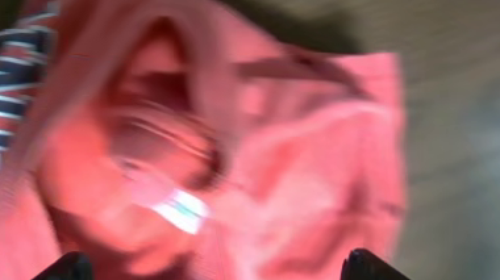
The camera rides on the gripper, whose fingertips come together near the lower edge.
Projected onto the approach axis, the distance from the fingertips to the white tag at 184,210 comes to 7.7 cm.
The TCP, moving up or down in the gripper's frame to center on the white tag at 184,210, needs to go 4.3 cm down.
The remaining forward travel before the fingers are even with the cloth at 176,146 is 7.9 cm.
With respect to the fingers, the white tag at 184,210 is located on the left.
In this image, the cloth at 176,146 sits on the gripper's left.
